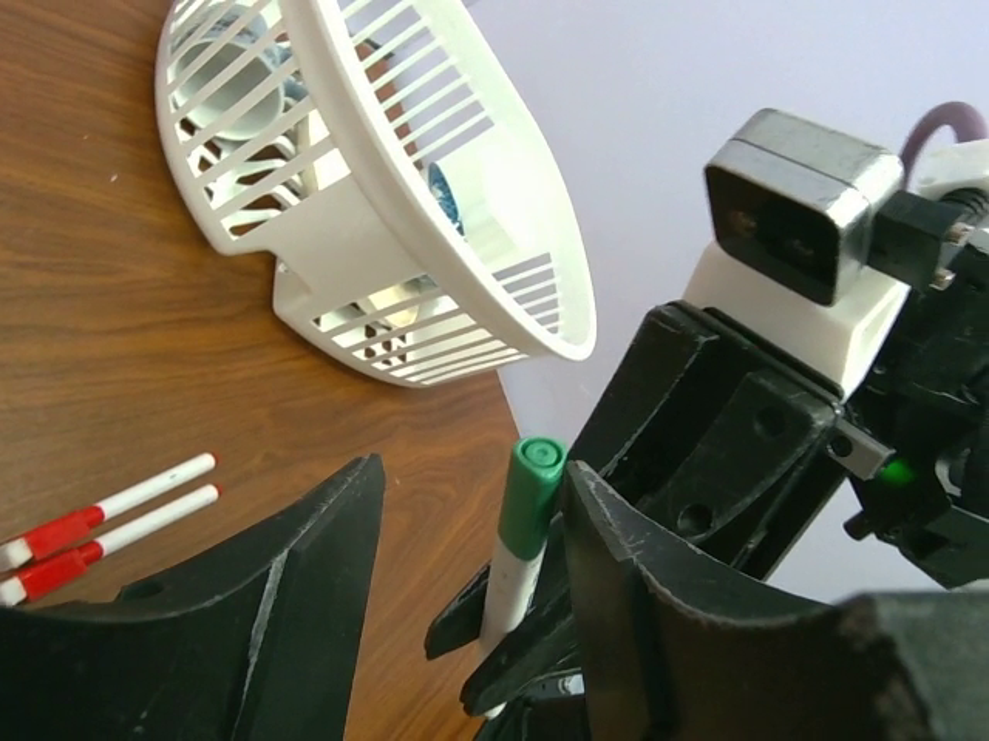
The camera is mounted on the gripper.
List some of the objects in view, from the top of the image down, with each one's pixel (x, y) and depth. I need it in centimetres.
1. white cup: [261, 65], 38.1 cm
2. white plastic basket: [421, 227], 32.9 cm
3. red and white marker: [53, 536], 24.2 cm
4. red and white marker: [33, 582], 23.1 cm

